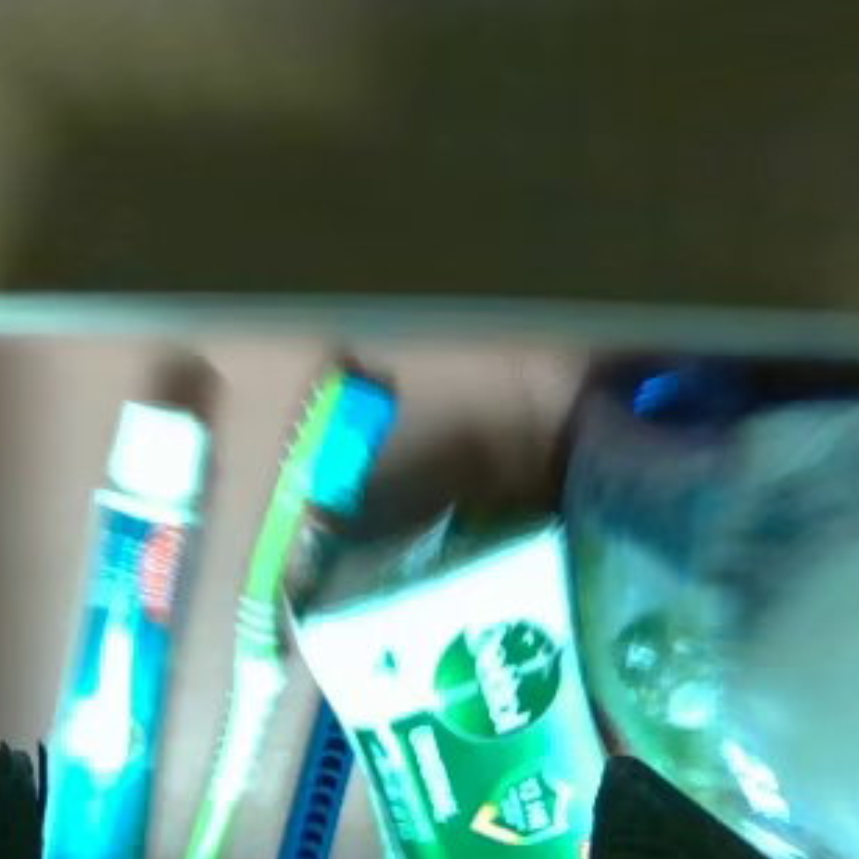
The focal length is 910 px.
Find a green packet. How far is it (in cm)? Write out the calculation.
Pixel: (443, 663)
Endpoints: (364, 774), (586, 693)
Apparent size = √((586 − 364)² + (774 − 693)²) = 236 px
True size ≈ 5.2 cm
Distance = focal length × true size ÷ apparent size = 910 × 5.2 ÷ 236 = 20.1 cm
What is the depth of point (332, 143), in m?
0.210
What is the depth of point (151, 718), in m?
0.214
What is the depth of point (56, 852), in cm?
21.9
